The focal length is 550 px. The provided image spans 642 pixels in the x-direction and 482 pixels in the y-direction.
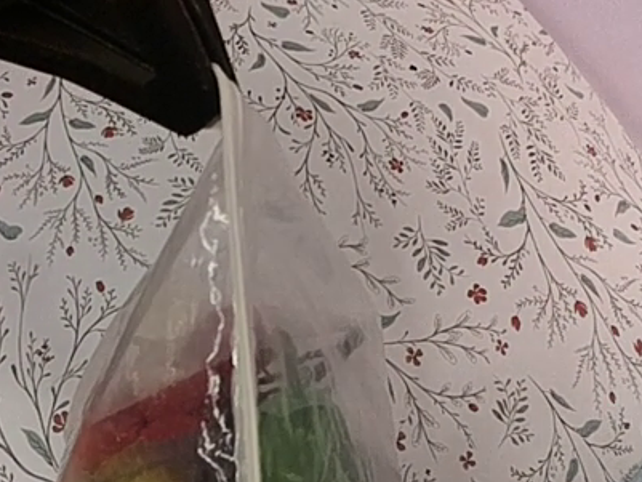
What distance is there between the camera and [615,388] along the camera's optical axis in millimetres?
406

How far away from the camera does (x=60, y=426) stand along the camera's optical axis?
0.970ft

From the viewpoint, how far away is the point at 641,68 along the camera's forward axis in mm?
557

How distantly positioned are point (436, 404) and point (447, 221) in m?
0.153

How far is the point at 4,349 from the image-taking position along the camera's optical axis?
30.9cm

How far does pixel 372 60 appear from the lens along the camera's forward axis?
20.69 inches

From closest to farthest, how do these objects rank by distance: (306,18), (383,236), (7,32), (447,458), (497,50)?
(7,32)
(447,458)
(383,236)
(306,18)
(497,50)

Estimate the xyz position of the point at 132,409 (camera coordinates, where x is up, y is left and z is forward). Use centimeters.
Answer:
(-4.4, 4.9, 13.3)

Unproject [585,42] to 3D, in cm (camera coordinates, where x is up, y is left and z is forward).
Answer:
(25.4, -34.2, 61.7)

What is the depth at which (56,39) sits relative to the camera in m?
0.108

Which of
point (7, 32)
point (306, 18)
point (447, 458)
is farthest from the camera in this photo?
point (306, 18)

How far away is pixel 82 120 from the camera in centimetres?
41.2

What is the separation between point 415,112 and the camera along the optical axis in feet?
1.641

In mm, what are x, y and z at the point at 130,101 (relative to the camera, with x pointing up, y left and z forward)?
(32, 42, 115)

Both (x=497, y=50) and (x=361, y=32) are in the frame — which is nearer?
(x=361, y=32)

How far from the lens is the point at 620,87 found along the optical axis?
592mm

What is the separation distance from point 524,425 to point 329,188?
0.236 metres

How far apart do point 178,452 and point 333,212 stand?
309 mm

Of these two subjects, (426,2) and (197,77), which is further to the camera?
(426,2)

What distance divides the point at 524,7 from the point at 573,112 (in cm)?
19.8

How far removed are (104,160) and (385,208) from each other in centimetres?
22.4

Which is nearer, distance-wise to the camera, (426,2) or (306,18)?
(306,18)

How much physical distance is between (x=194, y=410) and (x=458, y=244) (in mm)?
343
